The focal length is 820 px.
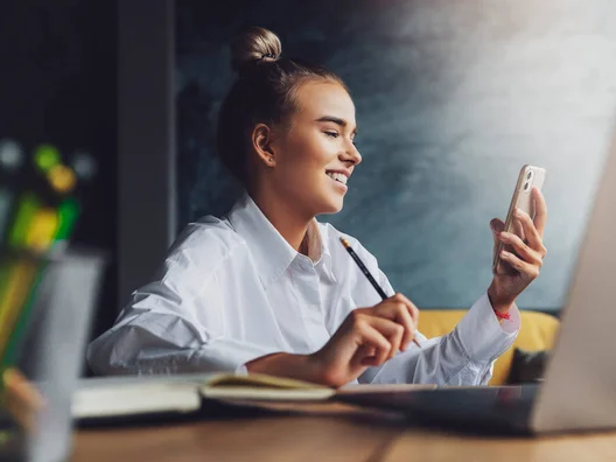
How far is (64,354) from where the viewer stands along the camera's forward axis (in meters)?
0.34

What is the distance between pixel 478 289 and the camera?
2.67 meters

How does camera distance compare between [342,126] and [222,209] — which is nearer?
[342,126]

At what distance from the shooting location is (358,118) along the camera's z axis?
269cm

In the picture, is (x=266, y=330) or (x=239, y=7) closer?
(x=266, y=330)

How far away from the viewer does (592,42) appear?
8.91 feet

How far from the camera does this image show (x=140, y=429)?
1.69 feet

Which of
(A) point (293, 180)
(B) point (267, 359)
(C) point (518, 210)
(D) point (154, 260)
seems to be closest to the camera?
(B) point (267, 359)

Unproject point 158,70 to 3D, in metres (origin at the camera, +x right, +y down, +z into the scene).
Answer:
(-0.49, -0.52, 2.66)

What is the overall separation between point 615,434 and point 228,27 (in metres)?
2.42

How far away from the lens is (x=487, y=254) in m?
2.70

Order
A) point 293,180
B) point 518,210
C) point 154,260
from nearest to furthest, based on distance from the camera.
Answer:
point 518,210, point 293,180, point 154,260

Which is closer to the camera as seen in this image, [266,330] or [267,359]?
[267,359]

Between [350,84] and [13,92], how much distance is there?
3.54ft

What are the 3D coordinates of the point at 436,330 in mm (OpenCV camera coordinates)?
(322, 249, 2042)

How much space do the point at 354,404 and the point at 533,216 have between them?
2.49 feet

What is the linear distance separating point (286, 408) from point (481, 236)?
219cm

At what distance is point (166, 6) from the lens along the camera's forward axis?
2672 millimetres

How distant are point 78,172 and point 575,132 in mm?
1630

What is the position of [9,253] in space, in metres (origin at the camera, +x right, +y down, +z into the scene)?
(-0.11, 0.01, 0.30)

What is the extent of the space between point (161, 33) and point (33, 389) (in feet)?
8.06

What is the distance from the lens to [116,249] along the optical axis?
2630 mm

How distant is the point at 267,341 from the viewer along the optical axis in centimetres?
135
